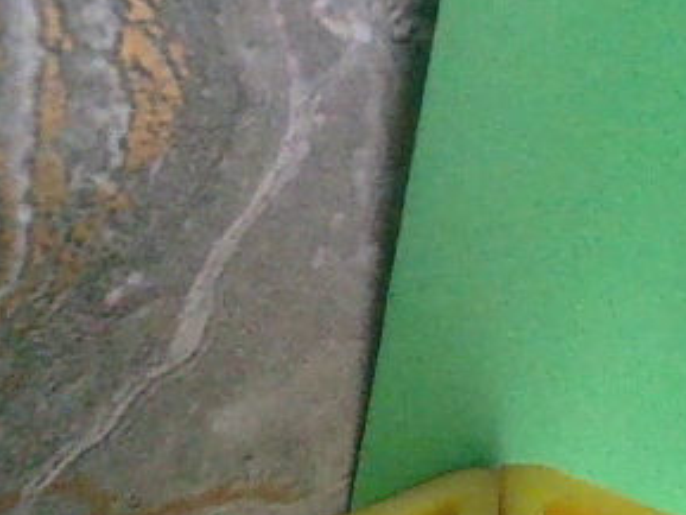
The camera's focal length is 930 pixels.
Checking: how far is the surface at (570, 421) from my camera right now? About 93 millimetres.
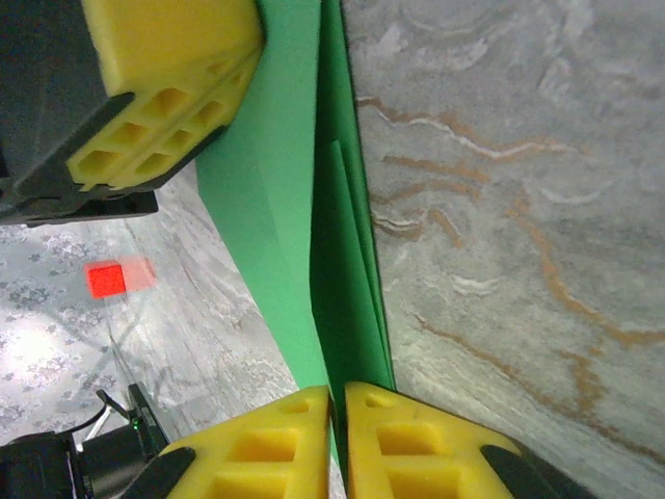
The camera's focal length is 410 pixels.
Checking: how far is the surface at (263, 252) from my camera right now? About 122 millimetres.
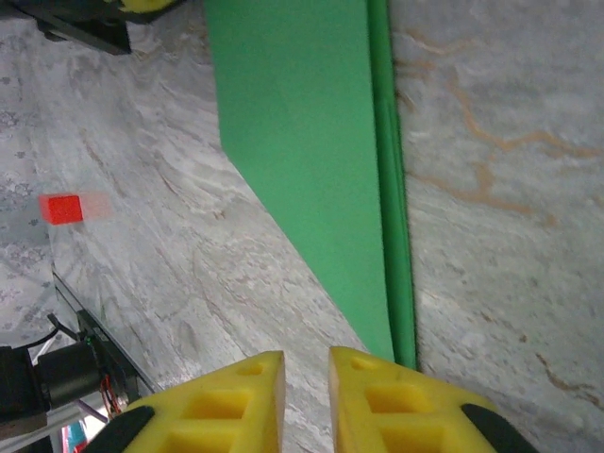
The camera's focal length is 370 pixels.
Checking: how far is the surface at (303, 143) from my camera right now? About 135 millimetres.
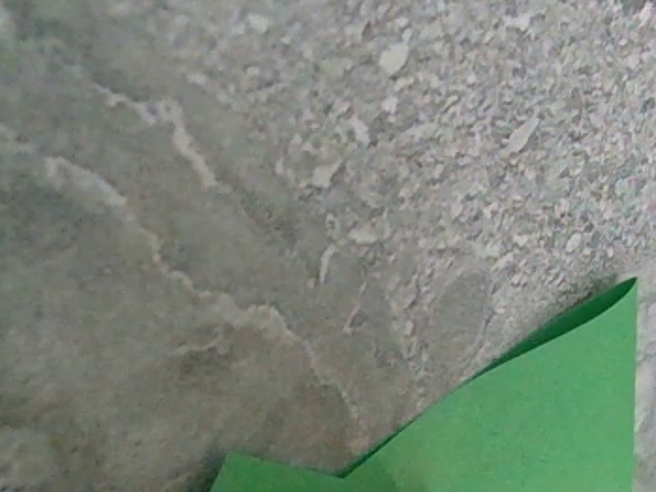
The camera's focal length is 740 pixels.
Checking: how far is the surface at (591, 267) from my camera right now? About 104 millimetres.
